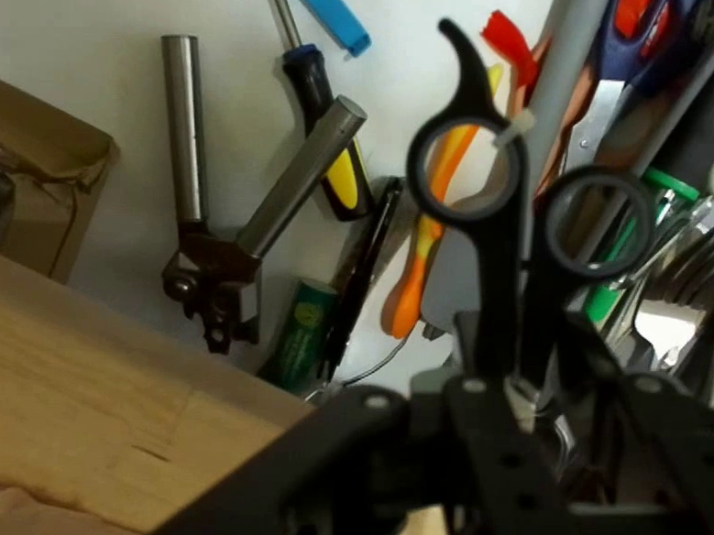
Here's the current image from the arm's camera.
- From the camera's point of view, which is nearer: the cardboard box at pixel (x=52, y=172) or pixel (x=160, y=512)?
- Pretty sure it's pixel (x=160, y=512).
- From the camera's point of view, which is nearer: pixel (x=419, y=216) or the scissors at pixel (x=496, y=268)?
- Pretty sure it's the scissors at pixel (x=496, y=268).
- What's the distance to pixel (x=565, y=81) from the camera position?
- It's roughly 34.8 centimetres from the lens.
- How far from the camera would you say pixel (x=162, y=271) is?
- Looks like 41.6 centimetres.
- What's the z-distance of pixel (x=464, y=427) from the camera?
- Its depth is about 10.8 centimetres.
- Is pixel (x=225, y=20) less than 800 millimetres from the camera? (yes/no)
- yes
